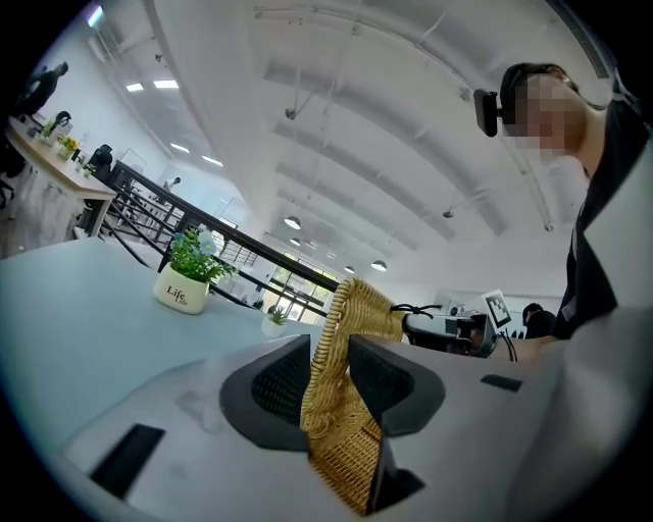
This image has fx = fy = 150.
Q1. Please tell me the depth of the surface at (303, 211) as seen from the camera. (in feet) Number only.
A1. 18

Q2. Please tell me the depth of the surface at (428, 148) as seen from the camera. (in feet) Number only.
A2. 6

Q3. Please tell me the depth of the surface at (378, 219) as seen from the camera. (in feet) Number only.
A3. 15

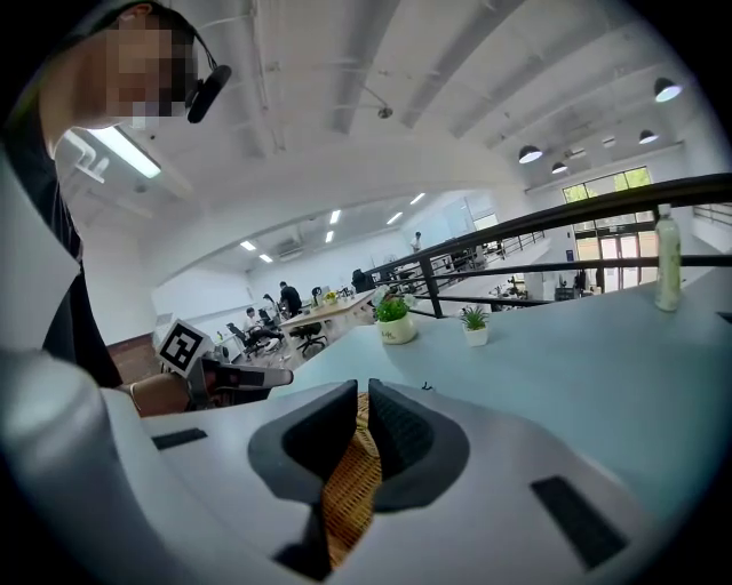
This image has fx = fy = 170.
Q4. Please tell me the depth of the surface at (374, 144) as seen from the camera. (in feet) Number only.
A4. 9

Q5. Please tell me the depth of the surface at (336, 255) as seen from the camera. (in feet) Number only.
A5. 17

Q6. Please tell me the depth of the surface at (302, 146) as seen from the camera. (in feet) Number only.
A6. 7

